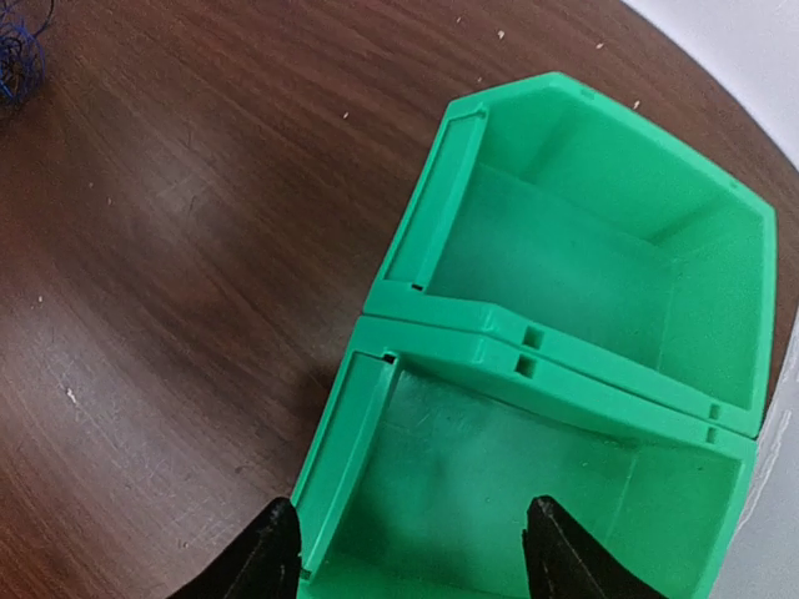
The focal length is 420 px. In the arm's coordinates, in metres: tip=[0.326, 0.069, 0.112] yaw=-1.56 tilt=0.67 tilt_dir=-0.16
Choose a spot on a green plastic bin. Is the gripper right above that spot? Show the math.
Green plastic bin: at (567, 231)
Going straight down, the gripper lands at: (384, 466)
Offset right in the image ~ 0.102 m
Offset up in the image ~ 0.120 m
Image right, in the arm's axes = (cos(yaw), sin(yaw)) = (cos(-1.56), sin(-1.56)) = (0.011, -1.000)
Image up, in the arm's axes = (-sin(yaw), cos(yaw)) = (1.000, 0.011)
Move = offset right * image right + offset up * image up = 0.102 * (0.011, -1.000) + 0.120 * (1.000, 0.011) = (0.121, -0.101) m
Target = tip + move = (0.326, 0.069) + (0.121, -0.101) = (0.447, -0.032) m
Length of the move = sqrt(0.121**2 + (-0.101)**2) = 0.158 m
Lined up (within 0.02 m)? 0.158 >= 0.02, so no
